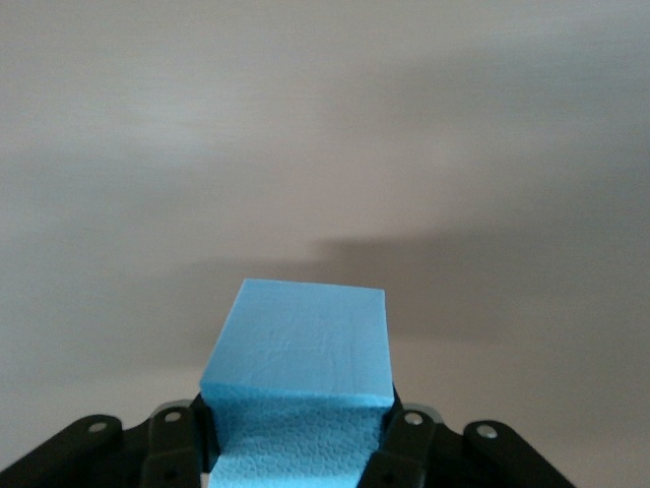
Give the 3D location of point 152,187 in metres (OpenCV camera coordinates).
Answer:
(-0.097, -0.034, 0.217)

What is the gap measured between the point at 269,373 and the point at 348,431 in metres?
0.031

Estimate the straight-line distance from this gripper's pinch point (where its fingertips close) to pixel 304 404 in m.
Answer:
0.045

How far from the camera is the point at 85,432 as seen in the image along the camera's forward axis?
103mm

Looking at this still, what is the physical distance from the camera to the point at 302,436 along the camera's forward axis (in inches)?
4.93

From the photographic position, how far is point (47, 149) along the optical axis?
214 millimetres

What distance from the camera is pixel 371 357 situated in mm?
133

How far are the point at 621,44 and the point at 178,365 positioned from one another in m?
0.297

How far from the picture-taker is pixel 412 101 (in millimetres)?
194

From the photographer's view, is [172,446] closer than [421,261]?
Yes

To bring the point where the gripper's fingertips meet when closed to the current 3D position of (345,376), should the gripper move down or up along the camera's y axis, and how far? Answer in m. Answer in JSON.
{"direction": "up", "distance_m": 0.021}

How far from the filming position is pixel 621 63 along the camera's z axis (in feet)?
0.599

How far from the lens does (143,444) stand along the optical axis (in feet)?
0.353

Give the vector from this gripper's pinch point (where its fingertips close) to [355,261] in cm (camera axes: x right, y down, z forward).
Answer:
(2.6, -5.5, 5.9)

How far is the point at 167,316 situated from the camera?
243 mm

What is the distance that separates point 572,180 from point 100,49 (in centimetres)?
24.9

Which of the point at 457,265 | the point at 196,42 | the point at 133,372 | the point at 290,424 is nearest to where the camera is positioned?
the point at 290,424

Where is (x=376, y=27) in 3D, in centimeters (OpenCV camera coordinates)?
(2.3, -10.4, 18.5)

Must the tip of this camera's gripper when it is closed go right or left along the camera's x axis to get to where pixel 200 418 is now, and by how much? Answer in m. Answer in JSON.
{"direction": "left", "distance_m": 0.029}

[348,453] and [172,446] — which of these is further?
[348,453]

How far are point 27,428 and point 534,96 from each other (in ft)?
1.267

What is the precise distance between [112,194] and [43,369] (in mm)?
139

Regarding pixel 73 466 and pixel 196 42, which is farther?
pixel 196 42

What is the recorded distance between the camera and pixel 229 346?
13.3 cm

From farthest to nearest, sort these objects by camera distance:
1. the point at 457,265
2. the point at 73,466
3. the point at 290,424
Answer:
the point at 457,265 → the point at 290,424 → the point at 73,466

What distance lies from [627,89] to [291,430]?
0.697 feet

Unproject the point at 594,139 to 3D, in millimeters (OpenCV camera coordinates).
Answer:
(133, -54, 194)
